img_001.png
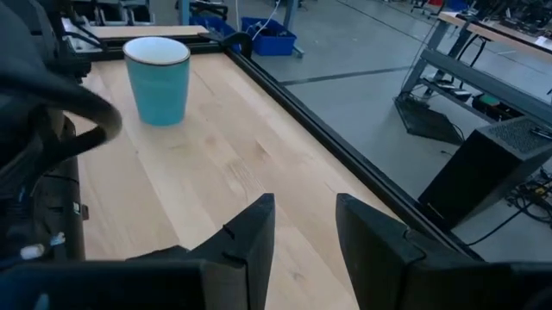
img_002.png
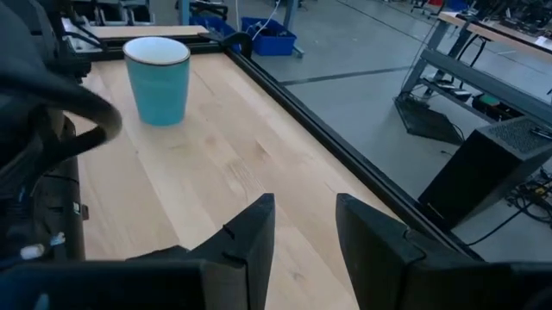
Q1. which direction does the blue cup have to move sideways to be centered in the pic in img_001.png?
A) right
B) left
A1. A

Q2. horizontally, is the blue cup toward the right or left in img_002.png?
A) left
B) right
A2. A

